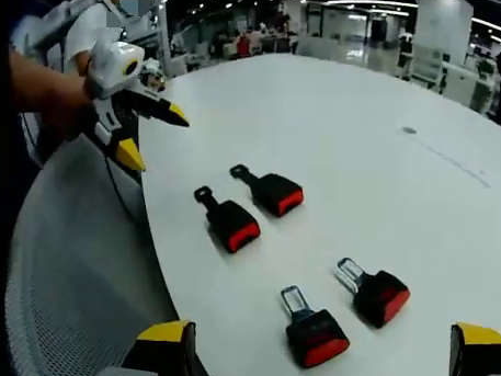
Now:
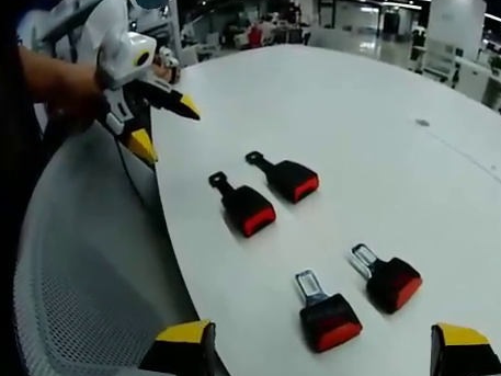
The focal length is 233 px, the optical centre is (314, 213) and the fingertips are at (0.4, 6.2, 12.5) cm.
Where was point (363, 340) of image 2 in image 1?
[351, 355]
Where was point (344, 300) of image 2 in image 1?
[330, 316]
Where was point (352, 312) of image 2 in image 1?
[339, 328]
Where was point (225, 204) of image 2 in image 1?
[210, 219]
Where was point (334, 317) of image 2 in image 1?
[321, 333]
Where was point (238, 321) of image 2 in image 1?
[225, 337]
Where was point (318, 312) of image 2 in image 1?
[304, 328]
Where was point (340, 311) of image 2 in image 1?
[326, 327]
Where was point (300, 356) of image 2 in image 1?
[288, 373]
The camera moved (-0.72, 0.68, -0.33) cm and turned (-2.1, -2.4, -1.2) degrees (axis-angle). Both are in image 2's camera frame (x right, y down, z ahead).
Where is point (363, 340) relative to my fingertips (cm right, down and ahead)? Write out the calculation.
Same point in image 1: (351, 355)
Lens distortion: too large to triangulate
Estimated depth ≈ 20.8 cm
Right of the camera ≈ 5.0 cm
Down from the camera ≈ 12.9 cm
Offset = (right, down, depth) - fingertips = (5.0, 12.9, 20.8) - (0.4, 6.2, 12.5) = (4.6, 6.7, 8.3) cm
Between the fingers? no
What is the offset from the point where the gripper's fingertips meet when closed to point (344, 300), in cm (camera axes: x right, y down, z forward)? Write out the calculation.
Same point in image 1: (330, 316)
Lens distortion: small
Corrected for the turn = (330, 316) rotated by (2.1, 2.4, 1.2) degrees = (337, 307)
Parallax in x = 337 - 344 = -7 px, too small to triangulate
Estimated depth ≈ 21.4 cm
Right of the camera ≈ 3.0 cm
Down from the camera ≈ 8.5 cm
Offset = (right, down, depth) - fingertips = (3.0, 8.5, 21.4) - (0.4, 6.2, 12.5) = (2.6, 2.3, 8.9) cm
Between the fingers? no
